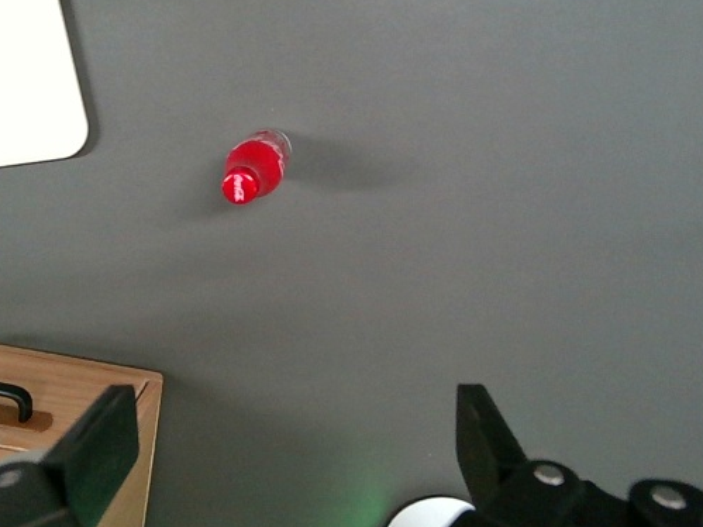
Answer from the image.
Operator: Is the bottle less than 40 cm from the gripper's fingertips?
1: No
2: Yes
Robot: 2
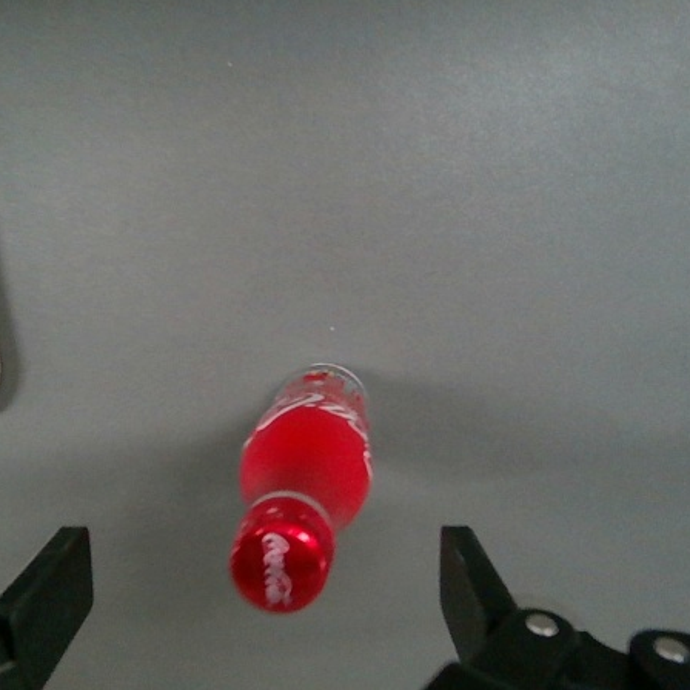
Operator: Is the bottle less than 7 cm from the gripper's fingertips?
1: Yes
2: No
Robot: 1
